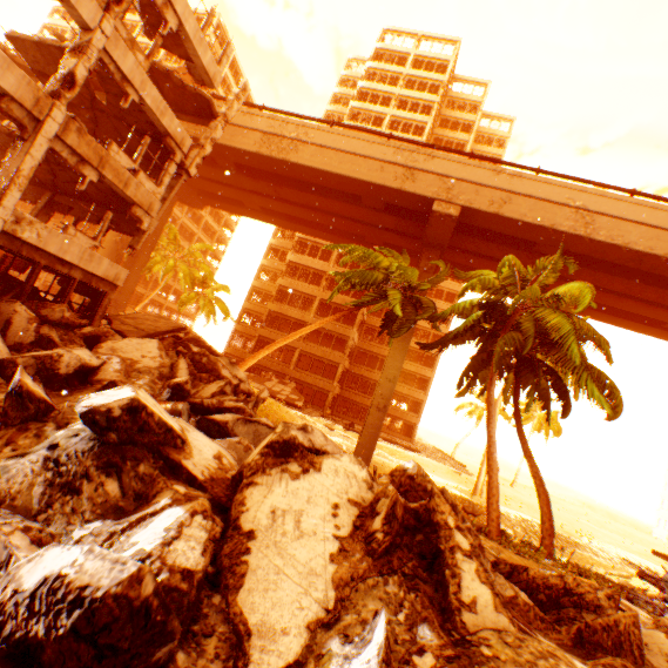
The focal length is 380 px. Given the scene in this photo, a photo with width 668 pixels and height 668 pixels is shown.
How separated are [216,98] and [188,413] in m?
26.8

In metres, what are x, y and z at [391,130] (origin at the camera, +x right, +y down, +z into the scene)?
(7.26, -25.80, 47.04)

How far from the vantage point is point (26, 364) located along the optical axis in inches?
309

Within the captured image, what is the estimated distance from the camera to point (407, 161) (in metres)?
23.4

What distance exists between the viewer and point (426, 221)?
26.6 meters

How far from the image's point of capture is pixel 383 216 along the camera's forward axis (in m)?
27.5

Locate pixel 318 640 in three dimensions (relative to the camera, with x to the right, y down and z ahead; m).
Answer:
(-0.13, 2.58, 3.24)

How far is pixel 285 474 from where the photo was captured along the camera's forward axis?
4.79m

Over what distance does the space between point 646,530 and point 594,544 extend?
70.6 metres

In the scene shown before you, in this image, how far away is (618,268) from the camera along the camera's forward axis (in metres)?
24.5

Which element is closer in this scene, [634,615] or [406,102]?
[634,615]

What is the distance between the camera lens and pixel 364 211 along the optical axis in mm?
27840

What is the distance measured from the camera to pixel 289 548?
12.8 ft

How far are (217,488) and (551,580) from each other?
4.13 meters

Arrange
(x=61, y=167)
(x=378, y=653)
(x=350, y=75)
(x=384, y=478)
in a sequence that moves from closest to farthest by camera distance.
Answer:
(x=378, y=653)
(x=384, y=478)
(x=61, y=167)
(x=350, y=75)

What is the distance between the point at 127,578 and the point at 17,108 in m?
11.8

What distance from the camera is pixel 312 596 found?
3523mm

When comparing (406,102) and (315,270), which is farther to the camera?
(406,102)

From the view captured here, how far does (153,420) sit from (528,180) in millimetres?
24689

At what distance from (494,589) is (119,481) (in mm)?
3994

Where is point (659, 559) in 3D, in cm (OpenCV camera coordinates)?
(2506, 1734, 2985)

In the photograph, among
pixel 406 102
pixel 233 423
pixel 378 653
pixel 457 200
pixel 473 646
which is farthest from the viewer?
pixel 406 102
